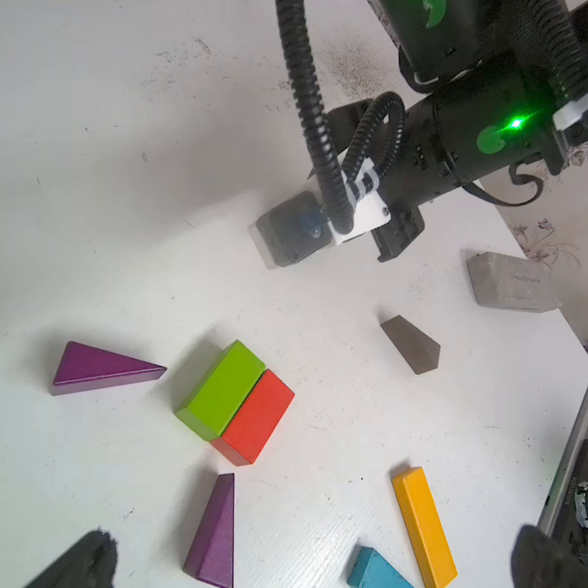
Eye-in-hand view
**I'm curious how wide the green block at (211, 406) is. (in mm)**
Probably around 30 mm.

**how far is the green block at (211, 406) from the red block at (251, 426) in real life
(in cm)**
About 3.2 cm, straight-line.

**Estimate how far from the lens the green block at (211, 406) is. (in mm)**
Roughly 271 mm.

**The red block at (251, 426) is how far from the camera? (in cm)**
28.3 cm.

